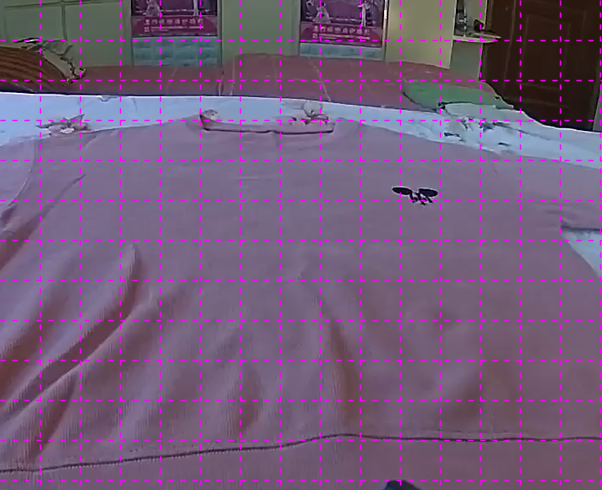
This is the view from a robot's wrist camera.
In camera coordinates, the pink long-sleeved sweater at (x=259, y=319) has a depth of 40.3 cm.
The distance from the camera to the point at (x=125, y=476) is 28.0 cm.
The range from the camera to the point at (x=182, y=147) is 66.4 cm.
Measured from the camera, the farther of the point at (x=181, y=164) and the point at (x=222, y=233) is the point at (x=181, y=164).
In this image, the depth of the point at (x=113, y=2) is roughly 259.7 cm.
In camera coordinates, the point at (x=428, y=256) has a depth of 49.8 cm.
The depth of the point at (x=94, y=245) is 47.1 cm.
